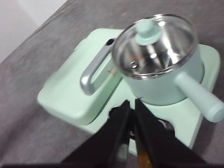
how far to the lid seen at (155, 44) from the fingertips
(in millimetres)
The gap is 240 mm.
